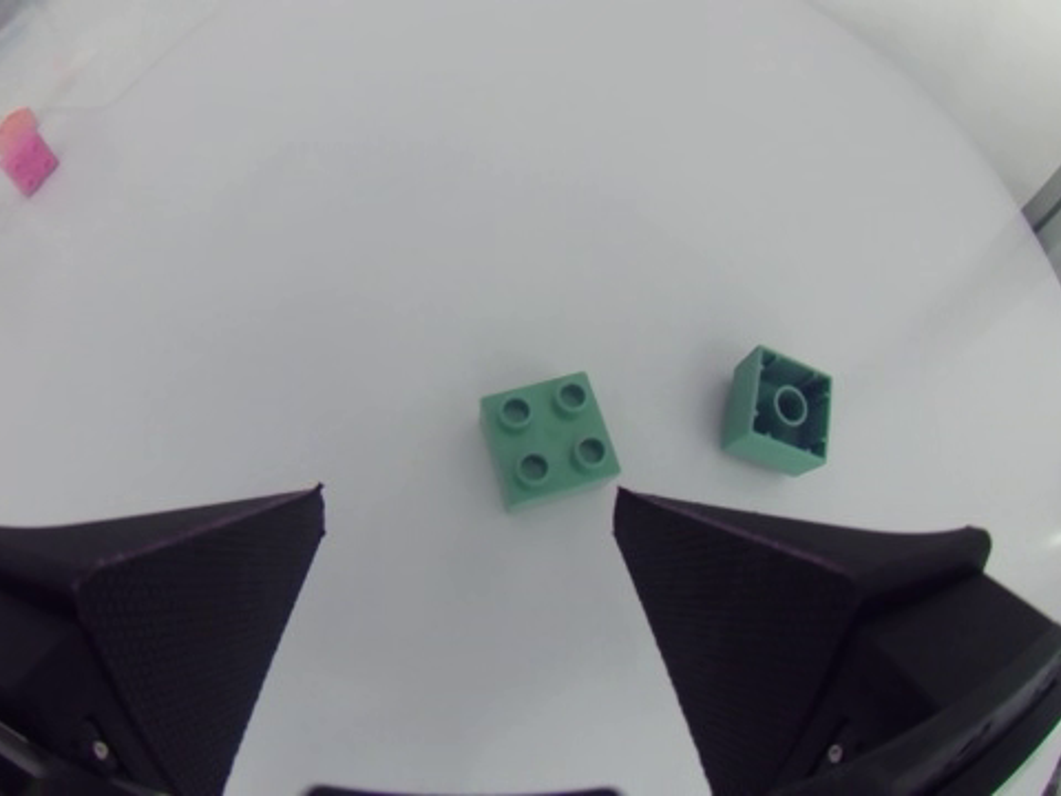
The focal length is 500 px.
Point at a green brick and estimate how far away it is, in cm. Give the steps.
Pixel: (542, 419)
Edges: (492, 455), (603, 423)
Span in the image = √((603 − 492)² + (455 − 423)²) = 116 px
Physical span ≈ 3.2 cm
Distance from the camera = focal length × physical span ÷ span in the image = 500 × 3.2 ÷ 116 = 13.8 cm
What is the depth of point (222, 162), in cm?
20.3
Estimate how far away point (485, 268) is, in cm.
17.7
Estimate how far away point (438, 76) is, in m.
0.225
